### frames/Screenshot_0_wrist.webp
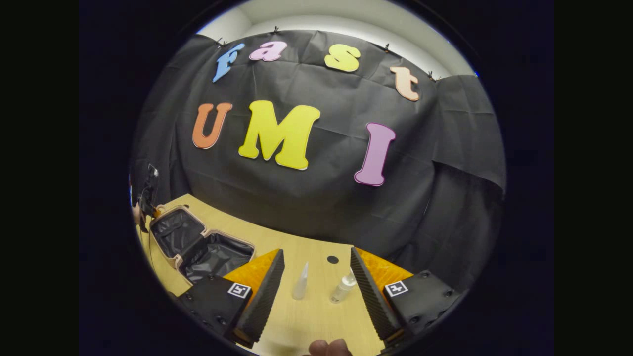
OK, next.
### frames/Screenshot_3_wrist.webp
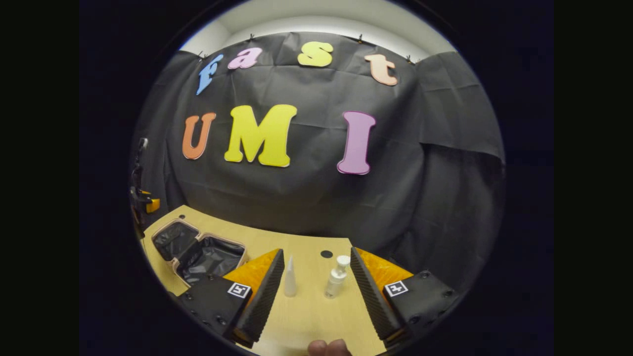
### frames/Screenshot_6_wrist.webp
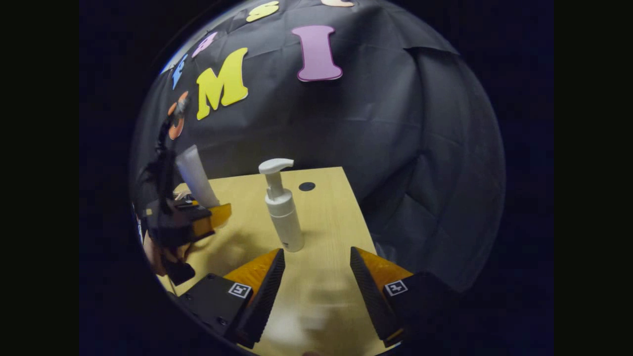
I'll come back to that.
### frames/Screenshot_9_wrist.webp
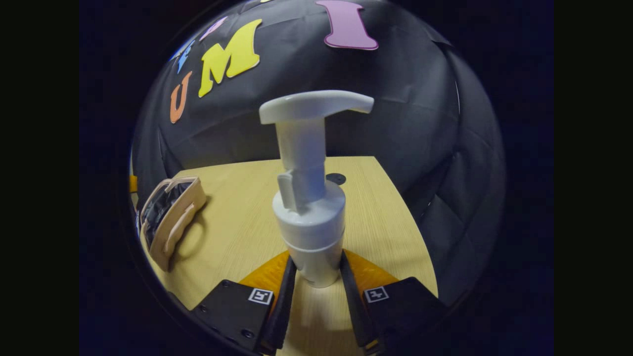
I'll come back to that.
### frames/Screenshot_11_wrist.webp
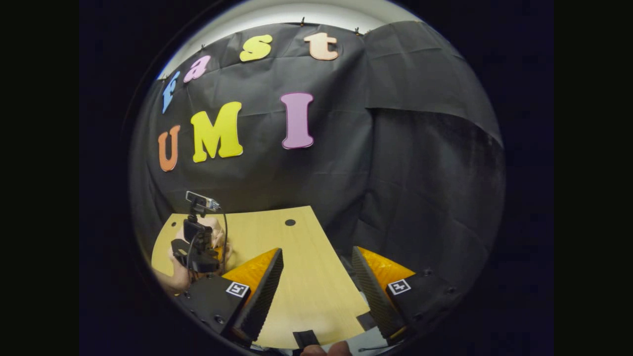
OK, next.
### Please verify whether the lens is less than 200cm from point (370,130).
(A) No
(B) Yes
B

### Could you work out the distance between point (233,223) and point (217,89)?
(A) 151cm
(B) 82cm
B

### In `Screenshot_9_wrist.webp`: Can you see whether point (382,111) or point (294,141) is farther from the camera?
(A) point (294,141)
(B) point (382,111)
B

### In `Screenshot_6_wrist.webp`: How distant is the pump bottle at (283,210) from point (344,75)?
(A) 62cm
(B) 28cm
A

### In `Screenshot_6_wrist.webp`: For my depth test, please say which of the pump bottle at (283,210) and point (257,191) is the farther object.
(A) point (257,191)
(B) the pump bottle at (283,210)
A

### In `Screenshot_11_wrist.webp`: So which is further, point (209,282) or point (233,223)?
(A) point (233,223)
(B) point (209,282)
A

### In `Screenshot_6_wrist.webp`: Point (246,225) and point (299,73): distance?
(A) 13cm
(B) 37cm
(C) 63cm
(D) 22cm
C

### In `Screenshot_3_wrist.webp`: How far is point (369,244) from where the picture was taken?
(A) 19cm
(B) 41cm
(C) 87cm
C

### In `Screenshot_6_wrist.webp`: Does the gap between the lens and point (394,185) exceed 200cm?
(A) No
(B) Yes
A

